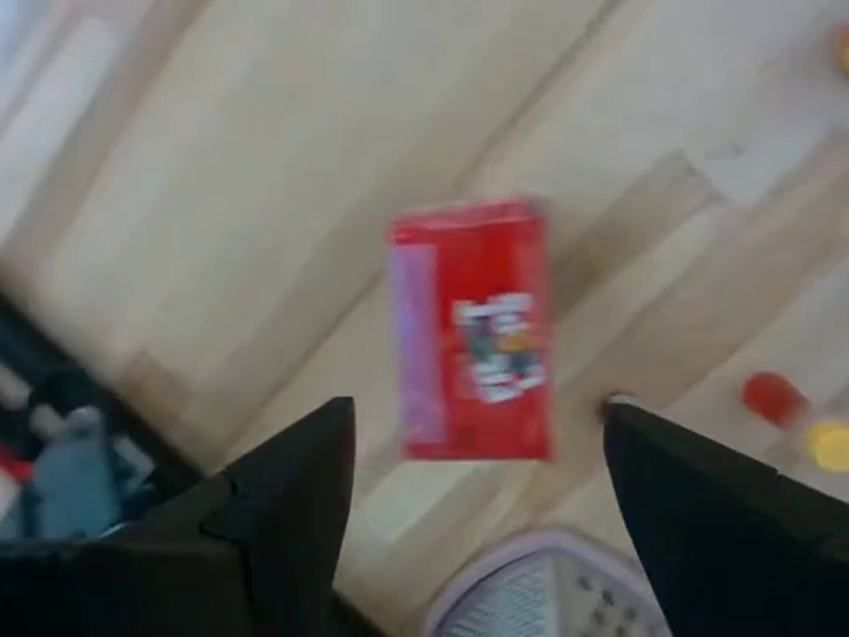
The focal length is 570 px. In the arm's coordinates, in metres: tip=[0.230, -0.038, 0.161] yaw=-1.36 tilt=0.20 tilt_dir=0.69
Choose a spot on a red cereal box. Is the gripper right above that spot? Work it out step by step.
Red cereal box: pixel (467, 328)
Where the gripper would land: (483, 373)
Error right in the image ≈ -0.004 m
Error up in the image ≈ 0.012 m
Image right, in the arm's axes = (cos(yaw), sin(yaw)) = (cos(-1.36), sin(-1.36)) = (0.209, -0.978)
Image up, in the arm's axes = (-sin(yaw), cos(yaw)) = (0.978, 0.209)
Move = error right × image right + error up × image up = -0.004 × (0.209, -0.978) + 0.012 × (0.978, 0.209) = (0.011, 0.006) m
Target = tip + move = (0.230, -0.038) + (0.011, 0.006) = (0.241, -0.032) m
Distance to move = √(0.011² + 0.006²) = 0.013 m
Lined up (within 0.02 m)? 0.013 < 0.02, so yes
